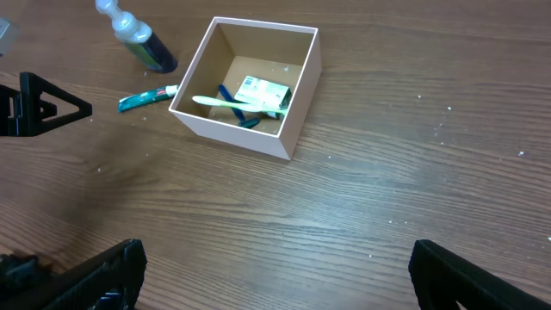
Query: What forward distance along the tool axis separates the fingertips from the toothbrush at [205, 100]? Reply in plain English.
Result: About 0.39 metres, forward only.
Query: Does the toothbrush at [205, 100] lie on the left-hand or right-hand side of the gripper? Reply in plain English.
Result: Should be left.
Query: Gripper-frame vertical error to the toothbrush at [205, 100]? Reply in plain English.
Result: It's 0.04 metres down in the gripper's frame.
